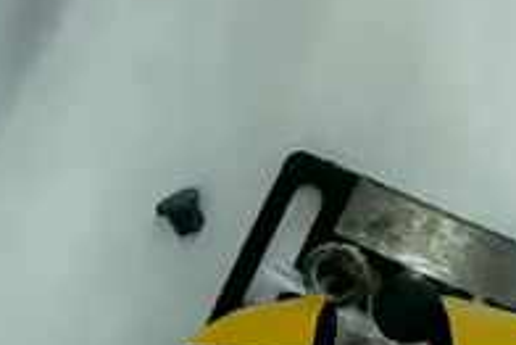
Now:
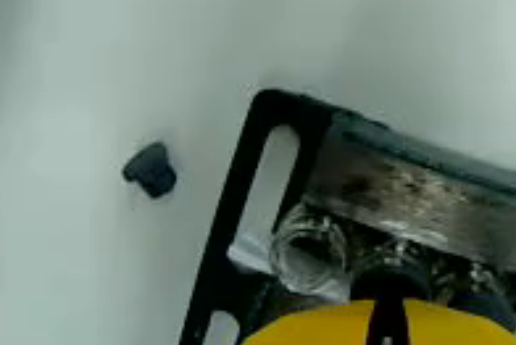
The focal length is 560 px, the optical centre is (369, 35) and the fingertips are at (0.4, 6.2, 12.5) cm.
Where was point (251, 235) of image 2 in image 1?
[276, 266]
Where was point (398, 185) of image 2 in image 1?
[417, 225]
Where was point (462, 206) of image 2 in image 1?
[469, 247]
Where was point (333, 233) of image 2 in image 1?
[359, 259]
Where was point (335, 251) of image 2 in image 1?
[360, 275]
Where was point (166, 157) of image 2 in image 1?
[198, 201]
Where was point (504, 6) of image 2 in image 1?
[499, 95]
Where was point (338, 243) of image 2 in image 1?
[363, 269]
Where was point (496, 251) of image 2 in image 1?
[496, 288]
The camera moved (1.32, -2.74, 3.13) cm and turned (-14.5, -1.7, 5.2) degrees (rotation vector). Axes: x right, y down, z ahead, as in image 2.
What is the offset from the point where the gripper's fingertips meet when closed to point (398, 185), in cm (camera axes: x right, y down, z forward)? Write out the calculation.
Same point in image 1: (417, 225)
Lens distortion: small
With the camera's turn undone = (417, 225) rotated by (14.5, 1.7, -5.2) degrees = (441, 72)
Shift in y = 72 − 185 = -113 px
Pixels from centre = 72 − 35 = 37 px
Depth = (focal length × move down − pixels from centre × move ahead) / shift = (560 × (-2.74) − 37 × 3.13) / (-113) = (-1534.4 − 115.81) / (-113) = -1650.21 / (-113) = 14.6 cm
Right of the camera = (x − centre x) × depth / focal length = (398 − 369) × 14.6 / 560 = 0.8 cm
Down from the camera = (y − centre y) × depth / focal length = (185 − 35) × 14.6 / 560 = 3.9 cm
Offset = (right, down, depth) − fingertips = (0.8, 3.9, 14.6) − (0.4, 6.2, 12.5) = (0.4, -2.3, 2.1) cm
Between the fingers? no
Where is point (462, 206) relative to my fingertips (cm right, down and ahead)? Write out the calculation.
Same point in image 1: (469, 247)
Lens distortion: large, but it has little effect on this depth
With the camera's turn undone = (469, 247) rotated by (14.5, 1.7, -5.2) degrees = (492, 87)
Shift in y = 87 − 206 = -119 px
Pixels from centre = 87 − 35 = 52 px
Depth = (focal length × move down − pixels from centre × move ahead) / shift = (560 × (-2.74) − 52 × 3.13) / (-119) = (-1534.4 − 162.76) / (-119) = -1697.16 / (-119) = 14.3 cm
Right of the camera ≈ 2.5 cm
Down from the camera ≈ 4.5 cm
Offset = (right, down, depth) − fingertips = (2.5, 4.5, 14.3) − (0.4, 6.2, 12.5) = (2.1, -1.7, 1.8) cm
Between the fingers? no
